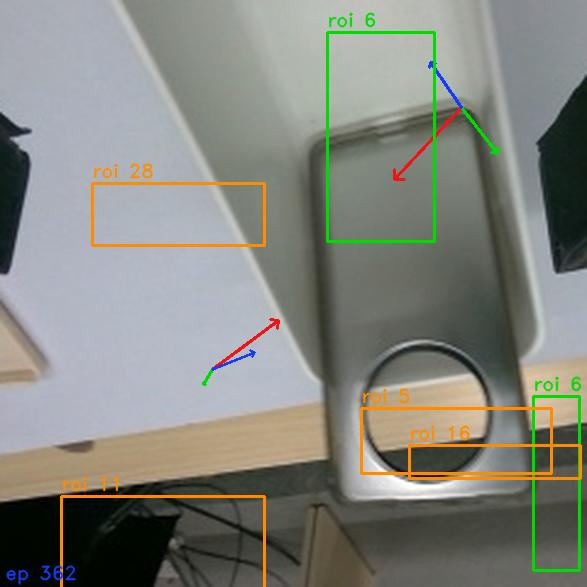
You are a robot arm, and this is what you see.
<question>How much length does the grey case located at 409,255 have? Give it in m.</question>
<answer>0.165</answer>
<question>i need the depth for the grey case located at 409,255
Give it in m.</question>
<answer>0.233</answer>
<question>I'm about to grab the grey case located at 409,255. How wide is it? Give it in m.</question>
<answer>0.079</answer>
